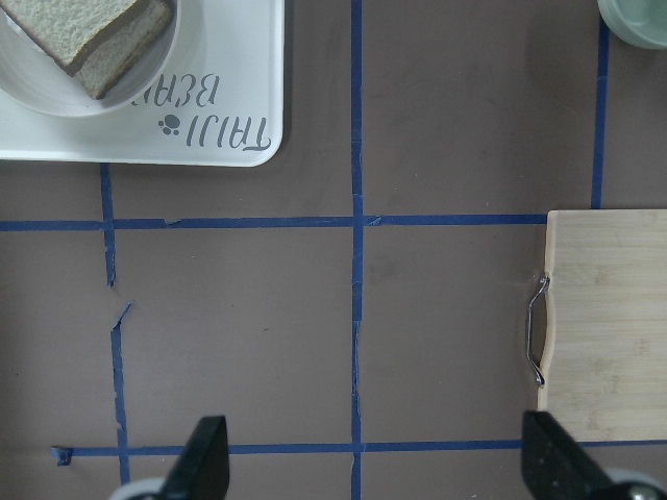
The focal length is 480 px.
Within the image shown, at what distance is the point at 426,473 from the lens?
0.514 metres

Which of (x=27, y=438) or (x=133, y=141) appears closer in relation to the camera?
(x=133, y=141)

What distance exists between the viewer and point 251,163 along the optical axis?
1.505 feet

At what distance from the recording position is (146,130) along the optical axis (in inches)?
18.19

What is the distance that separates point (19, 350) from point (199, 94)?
0.314m

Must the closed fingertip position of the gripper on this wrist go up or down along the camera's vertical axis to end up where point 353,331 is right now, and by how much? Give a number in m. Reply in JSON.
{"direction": "down", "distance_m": 0.027}

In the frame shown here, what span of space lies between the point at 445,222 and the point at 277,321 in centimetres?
19.6

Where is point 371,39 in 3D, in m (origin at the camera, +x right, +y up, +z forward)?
(0.030, 0.197, 0.455)

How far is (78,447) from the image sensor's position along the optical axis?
1.639 feet

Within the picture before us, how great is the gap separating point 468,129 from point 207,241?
0.909 ft

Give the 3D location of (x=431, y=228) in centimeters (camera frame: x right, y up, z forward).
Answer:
(9.2, 1.8, 48.0)

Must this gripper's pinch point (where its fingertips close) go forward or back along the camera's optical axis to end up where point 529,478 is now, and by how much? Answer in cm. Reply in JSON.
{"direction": "back", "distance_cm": 1.9}

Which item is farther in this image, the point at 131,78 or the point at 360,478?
the point at 360,478

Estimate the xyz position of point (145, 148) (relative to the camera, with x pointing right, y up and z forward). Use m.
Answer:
(-0.187, 0.095, 0.463)

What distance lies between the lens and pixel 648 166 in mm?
475

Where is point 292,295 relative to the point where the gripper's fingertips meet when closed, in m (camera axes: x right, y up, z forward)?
(-0.058, 0.011, 0.326)

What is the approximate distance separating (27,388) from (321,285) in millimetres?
318

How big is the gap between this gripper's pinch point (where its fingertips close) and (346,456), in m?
0.386

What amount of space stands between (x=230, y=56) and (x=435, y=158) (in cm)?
21.8

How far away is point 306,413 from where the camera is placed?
502 millimetres

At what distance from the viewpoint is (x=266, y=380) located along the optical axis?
496mm

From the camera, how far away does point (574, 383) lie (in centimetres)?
48.6

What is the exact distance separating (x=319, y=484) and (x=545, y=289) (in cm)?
31.2

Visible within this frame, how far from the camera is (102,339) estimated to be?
0.481m
